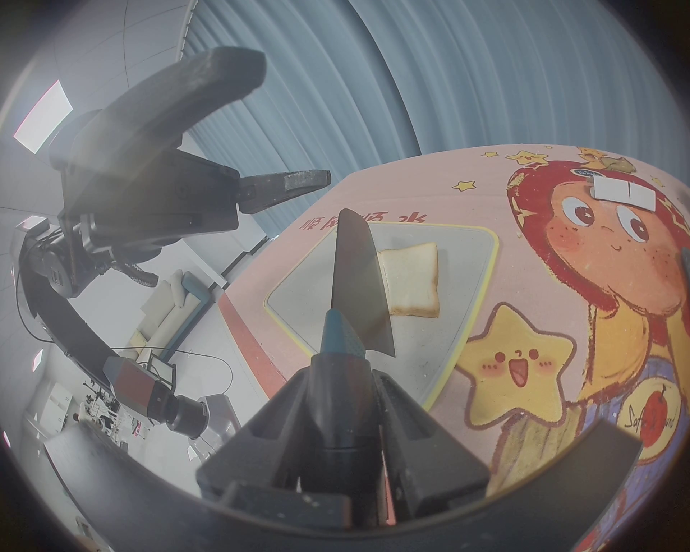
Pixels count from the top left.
> closer one? the spot at pixel (302, 260) / the spot at pixel (245, 380)
the spot at pixel (302, 260)
> Would the spot at pixel (492, 186) be farther from the viewpoint than the spot at pixel (481, 274)? Yes or no?
Yes
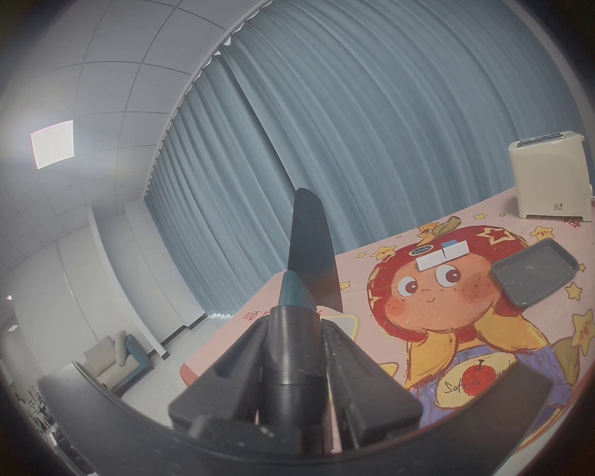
> closer one? the spot at pixel (209, 295) / the spot at pixel (426, 211)
the spot at pixel (426, 211)
> Would the spot at pixel (329, 184) be farther from the viewpoint than the spot at pixel (208, 146)? Yes or no?
No
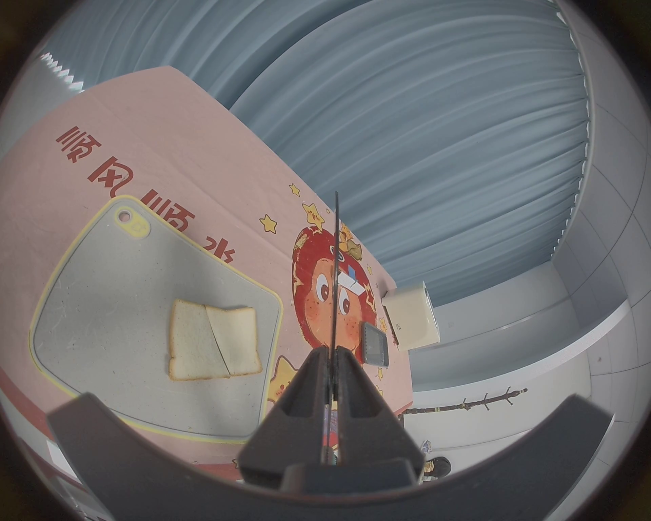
> closer one? the spot at pixel (297, 273) / the spot at pixel (218, 222)
the spot at pixel (218, 222)
> Would the spot at pixel (177, 297) be farther from the viewpoint than the spot at pixel (198, 174)? Yes or no?
No
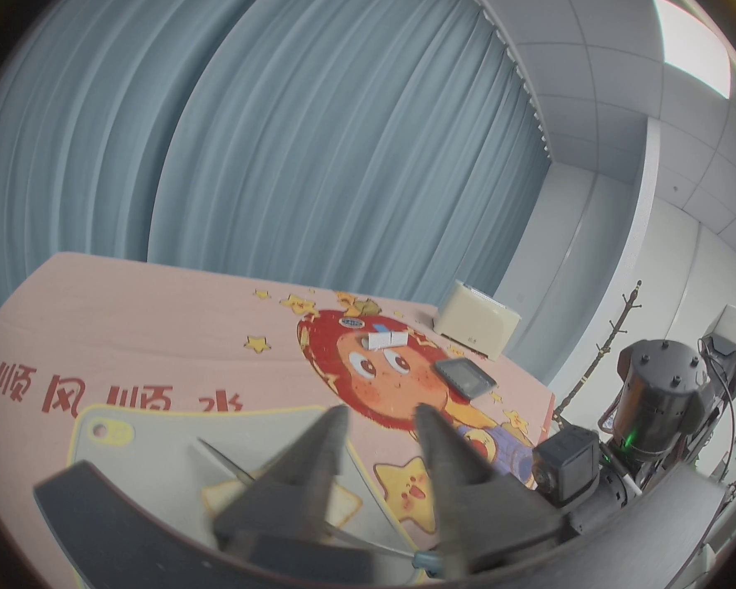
> closer one? the spot at pixel (324, 374) / the spot at pixel (506, 411)
the spot at pixel (324, 374)
> Would the spot at pixel (440, 183) be farther from the viewpoint than the spot at pixel (243, 215)? Yes or no?
Yes
